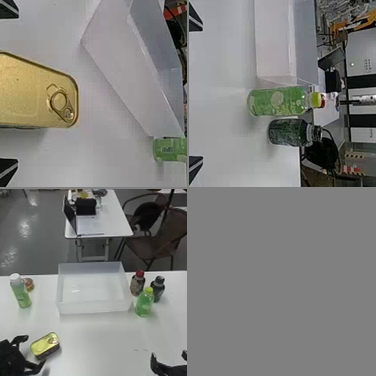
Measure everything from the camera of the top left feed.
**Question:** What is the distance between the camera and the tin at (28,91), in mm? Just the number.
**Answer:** 163

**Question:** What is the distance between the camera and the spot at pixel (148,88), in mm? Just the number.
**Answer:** 344

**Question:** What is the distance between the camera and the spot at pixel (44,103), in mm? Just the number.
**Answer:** 174

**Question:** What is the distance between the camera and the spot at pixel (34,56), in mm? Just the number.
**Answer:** 237

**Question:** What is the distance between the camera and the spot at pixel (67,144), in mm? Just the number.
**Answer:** 256

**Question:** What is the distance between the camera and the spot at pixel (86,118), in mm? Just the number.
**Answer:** 298

